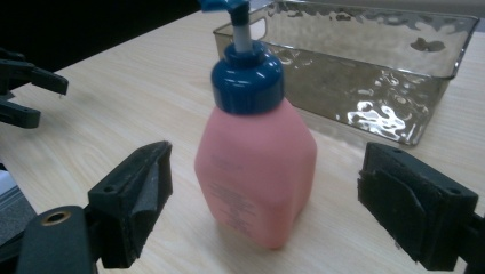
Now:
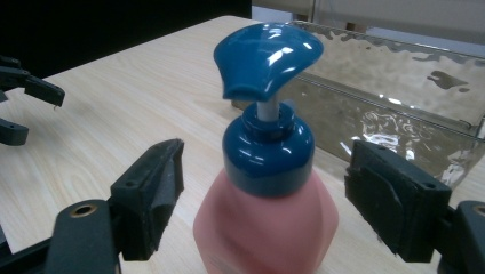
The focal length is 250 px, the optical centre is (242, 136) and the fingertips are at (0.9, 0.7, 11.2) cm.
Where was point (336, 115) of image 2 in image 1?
[319, 79]
